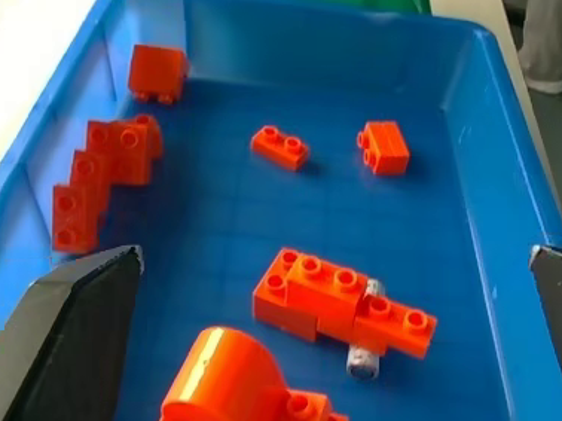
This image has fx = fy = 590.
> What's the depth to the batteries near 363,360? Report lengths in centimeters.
Looks like 23.2 centimeters.
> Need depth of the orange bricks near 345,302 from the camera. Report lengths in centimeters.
22.6 centimeters or so.
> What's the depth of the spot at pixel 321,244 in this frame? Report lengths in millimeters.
About 287 millimeters.
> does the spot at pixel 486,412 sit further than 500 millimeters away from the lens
no
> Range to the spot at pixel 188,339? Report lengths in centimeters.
24.4 centimeters from the camera.
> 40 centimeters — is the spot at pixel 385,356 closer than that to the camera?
yes
